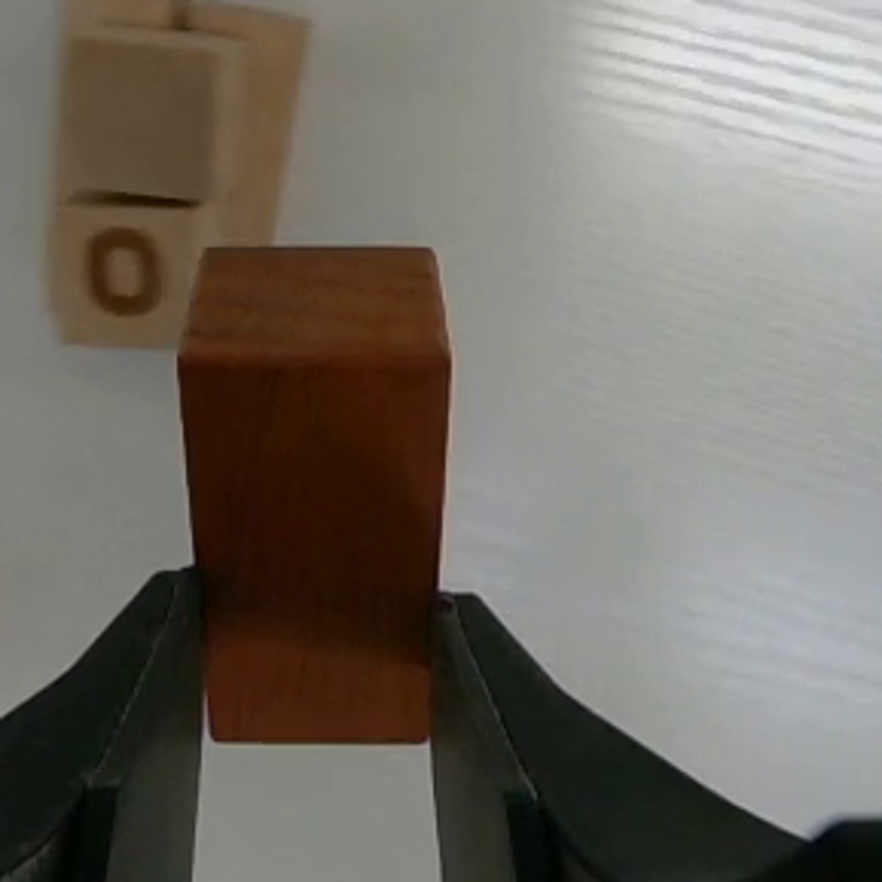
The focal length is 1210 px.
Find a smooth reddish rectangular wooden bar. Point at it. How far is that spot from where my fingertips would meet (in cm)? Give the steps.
Where the fingertips would meet: pixel (311, 607), depth: about 14.9 cm
Smooth reddish rectangular wooden bar: pixel (315, 370), depth: about 12.8 cm
Ahead = object depth - fingertip depth = 12.8 - 14.9 = -2.1 cm
Right of the fingertips: about 0.1 cm
Down from the fingertips: about -2.8 cm
Straight-line distance = sqrt(ahead^2 + right^2 + down^2) = sqrt((-2.1)^2 + 0.1^2 + (-2.8)^2) = 3.5 cm
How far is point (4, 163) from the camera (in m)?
0.285
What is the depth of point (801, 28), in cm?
25.0
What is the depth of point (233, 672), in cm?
14.9
